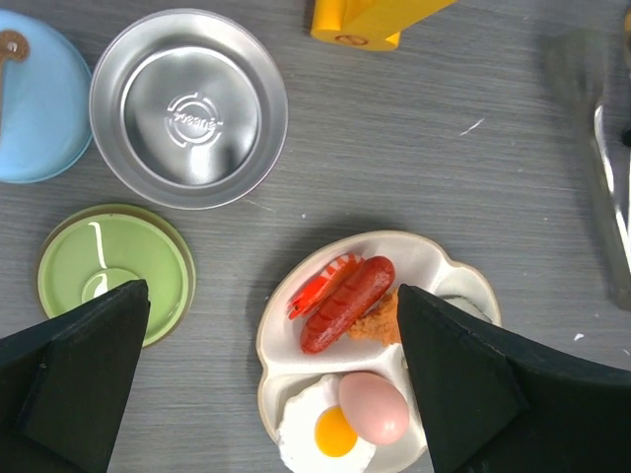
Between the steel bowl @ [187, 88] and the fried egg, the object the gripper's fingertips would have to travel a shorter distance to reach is the steel bowl.
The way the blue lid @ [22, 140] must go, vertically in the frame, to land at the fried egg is down.
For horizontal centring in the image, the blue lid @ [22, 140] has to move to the right.
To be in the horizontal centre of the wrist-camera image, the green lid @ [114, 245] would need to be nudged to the right.
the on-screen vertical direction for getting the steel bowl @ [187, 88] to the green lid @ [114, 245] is down
